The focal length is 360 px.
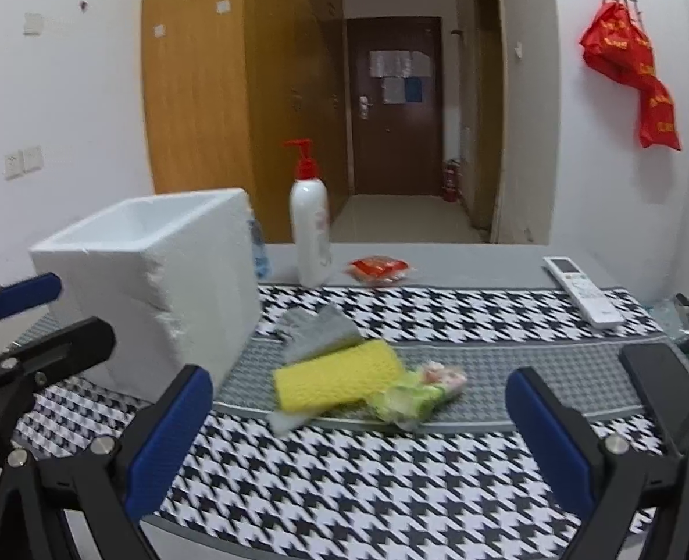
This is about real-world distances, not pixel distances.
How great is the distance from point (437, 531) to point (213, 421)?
0.20m

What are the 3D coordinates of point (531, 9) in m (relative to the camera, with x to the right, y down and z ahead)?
(0.836, -1.220, 1.097)

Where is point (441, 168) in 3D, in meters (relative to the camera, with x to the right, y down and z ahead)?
(1.071, -1.226, 3.715)

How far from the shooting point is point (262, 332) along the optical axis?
405 millimetres

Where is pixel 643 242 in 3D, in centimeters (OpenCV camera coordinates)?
(132.9, -15.1, 116.9)

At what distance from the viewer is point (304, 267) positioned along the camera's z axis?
479mm

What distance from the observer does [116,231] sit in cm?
35.7

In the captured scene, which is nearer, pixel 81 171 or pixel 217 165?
pixel 81 171

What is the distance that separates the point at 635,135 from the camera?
3.250 ft

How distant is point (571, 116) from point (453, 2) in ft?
9.69

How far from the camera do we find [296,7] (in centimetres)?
172.7

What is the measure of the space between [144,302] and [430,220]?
3.03 m

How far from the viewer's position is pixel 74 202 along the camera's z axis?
3.579 feet

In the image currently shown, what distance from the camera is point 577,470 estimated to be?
60 millimetres

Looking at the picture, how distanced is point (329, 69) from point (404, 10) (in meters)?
1.30

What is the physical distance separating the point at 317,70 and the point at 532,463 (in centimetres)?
278.6

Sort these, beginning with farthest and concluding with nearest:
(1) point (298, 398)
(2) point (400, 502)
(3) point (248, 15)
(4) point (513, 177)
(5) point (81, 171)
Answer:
(4) point (513, 177)
(3) point (248, 15)
(5) point (81, 171)
(1) point (298, 398)
(2) point (400, 502)

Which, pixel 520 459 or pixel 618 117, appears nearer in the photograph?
pixel 520 459

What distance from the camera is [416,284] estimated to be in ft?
1.60

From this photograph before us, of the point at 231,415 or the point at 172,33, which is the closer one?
the point at 231,415

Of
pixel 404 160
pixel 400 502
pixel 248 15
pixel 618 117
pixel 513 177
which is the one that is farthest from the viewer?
pixel 404 160

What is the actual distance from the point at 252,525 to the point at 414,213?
10.758 feet

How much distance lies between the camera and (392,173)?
3832 mm
